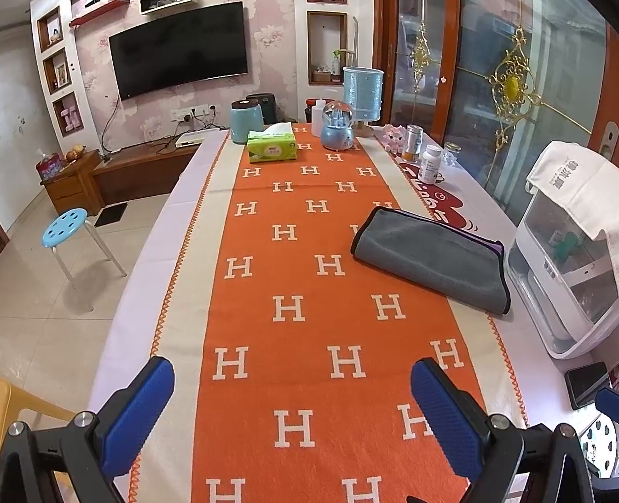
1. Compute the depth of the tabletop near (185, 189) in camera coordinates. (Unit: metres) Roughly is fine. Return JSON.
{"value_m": 0.67}
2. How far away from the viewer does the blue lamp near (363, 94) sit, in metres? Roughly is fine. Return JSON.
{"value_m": 0.83}
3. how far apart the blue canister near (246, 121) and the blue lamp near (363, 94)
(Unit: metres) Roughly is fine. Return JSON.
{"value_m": 0.40}
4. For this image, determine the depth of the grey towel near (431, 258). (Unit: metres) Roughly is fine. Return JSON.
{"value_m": 0.48}
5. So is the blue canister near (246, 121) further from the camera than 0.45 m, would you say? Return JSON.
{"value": true}
